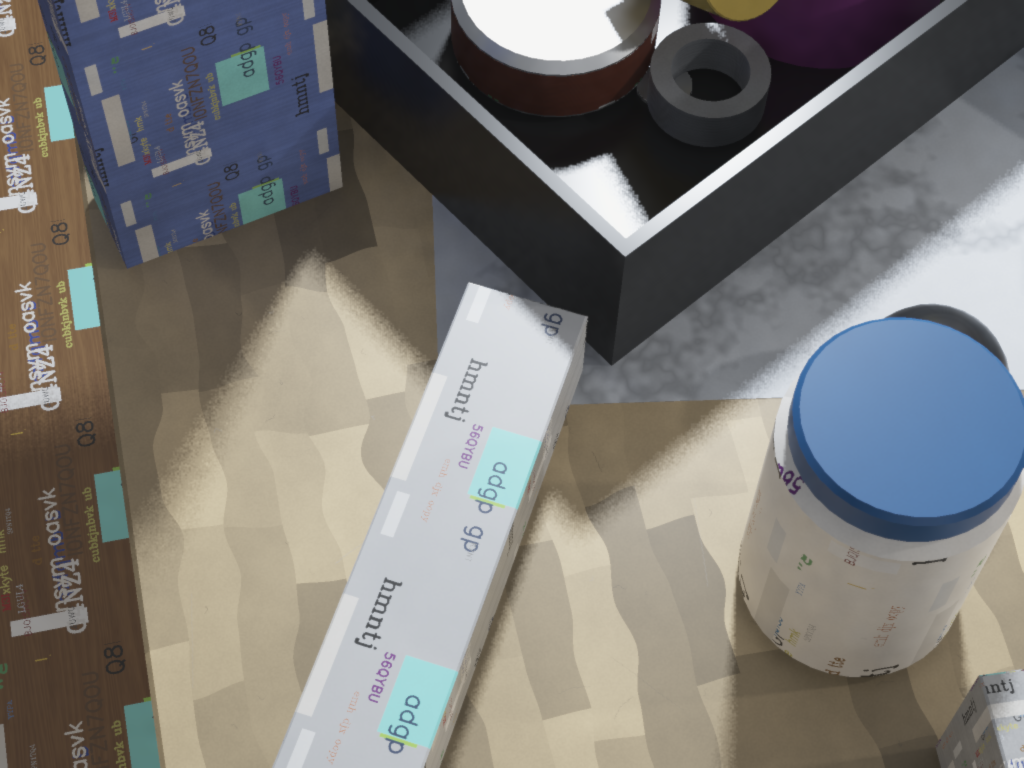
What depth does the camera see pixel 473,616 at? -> 0.651 meters
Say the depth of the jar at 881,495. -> 0.586 meters
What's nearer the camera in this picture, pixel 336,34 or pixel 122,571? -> pixel 336,34
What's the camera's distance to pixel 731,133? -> 0.788 meters
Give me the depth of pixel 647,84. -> 0.808 meters
